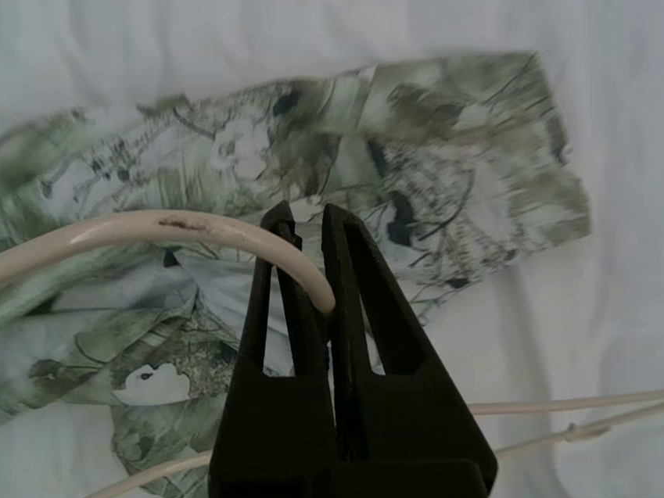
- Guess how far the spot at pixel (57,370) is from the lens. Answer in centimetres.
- 30.3 cm
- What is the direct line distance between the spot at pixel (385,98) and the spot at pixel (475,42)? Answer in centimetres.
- 9.7 cm
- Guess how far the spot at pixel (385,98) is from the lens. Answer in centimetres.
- 33.5 cm
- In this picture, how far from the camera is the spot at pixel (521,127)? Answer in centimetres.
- 34.6 cm
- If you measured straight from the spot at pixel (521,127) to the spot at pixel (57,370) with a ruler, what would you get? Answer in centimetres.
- 34.0 cm
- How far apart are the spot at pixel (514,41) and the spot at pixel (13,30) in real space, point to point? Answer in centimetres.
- 37.2 cm
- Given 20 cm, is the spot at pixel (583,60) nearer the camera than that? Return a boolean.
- false
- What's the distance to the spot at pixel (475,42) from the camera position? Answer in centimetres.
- 37.8 cm
